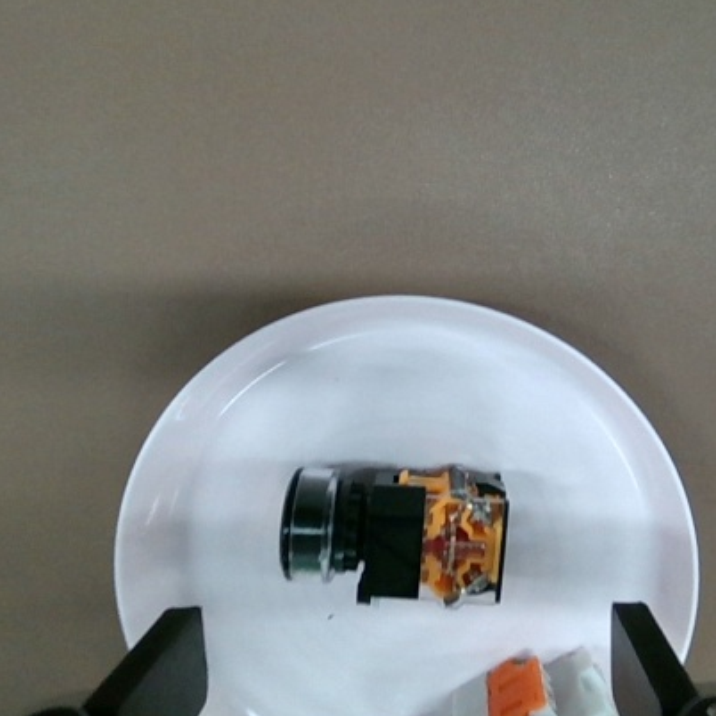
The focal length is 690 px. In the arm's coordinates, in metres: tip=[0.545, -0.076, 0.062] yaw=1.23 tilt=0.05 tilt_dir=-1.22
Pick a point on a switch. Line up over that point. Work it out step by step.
Switch: pixel (396, 537)
Spot straight below the gripper: (419, 552)
Gap right in the image ≈ -0.006 m
Gap up in the image ≈ 0.005 m
Image right, in the arm's axes = (cos(yaw), sin(yaw)) = (cos(1.23), sin(1.23)) = (0.334, 0.942)
Image up, in the arm's axes = (-sin(yaw), cos(yaw)) = (-0.942, 0.334)
Move = gap right · image right + gap up · image up = -0.006 · (0.334, 0.942) + 0.005 · (-0.942, 0.334) = (-0.007, -0.004) m
Goal = tip + move = (0.545, -0.076) + (-0.007, -0.004) = (0.538, -0.080) m
Distance to move = √((-0.007)² + (-0.004)²) = 0.008 m
Lined up before moving (within 0.02 m)? 0.008 < 0.02, so yes
